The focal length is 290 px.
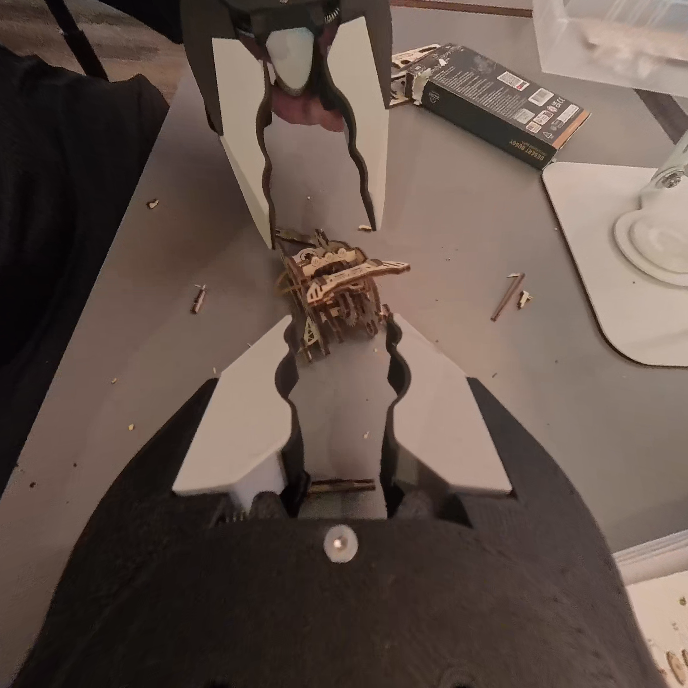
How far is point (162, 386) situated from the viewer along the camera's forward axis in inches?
7.44

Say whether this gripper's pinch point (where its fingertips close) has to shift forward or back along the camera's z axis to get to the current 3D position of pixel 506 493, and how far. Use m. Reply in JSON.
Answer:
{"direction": "back", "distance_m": 0.091}

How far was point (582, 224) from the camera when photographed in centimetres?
26.9

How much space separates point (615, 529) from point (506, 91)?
1.335 ft

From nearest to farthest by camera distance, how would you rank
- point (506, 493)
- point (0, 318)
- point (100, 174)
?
1. point (506, 493)
2. point (0, 318)
3. point (100, 174)

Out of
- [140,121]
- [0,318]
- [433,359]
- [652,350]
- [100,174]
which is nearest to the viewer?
[433,359]

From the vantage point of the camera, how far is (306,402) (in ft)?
0.626

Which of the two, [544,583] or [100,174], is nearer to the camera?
[544,583]

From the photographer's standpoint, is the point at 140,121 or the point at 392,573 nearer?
the point at 392,573

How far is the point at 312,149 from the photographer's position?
296 mm

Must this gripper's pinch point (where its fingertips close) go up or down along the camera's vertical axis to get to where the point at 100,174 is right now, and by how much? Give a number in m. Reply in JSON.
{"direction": "up", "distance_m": 0.137}

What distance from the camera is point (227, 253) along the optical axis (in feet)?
0.774

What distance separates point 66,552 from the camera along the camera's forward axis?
0.150m

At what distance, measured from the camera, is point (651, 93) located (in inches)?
15.09

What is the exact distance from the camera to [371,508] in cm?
16.8

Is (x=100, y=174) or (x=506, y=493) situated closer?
(x=506, y=493)

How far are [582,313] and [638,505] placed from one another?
136 mm

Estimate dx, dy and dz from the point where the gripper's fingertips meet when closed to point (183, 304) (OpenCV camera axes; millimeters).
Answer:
(-120, -15, 62)

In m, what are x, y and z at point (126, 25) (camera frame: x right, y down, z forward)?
(-1.277, -1.868, 1.694)

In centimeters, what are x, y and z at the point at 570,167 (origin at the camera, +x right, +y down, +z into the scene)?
(23.7, -18.5, 30.2)

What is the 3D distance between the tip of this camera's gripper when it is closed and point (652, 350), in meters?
0.242

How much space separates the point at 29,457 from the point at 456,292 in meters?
0.301

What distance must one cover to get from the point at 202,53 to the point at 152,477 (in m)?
0.196

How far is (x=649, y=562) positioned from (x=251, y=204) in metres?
0.302

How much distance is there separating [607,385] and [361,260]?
200 mm

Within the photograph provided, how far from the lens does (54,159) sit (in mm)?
237

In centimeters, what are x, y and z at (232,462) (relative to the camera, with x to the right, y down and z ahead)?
(-2.6, 2.7, 6.7)
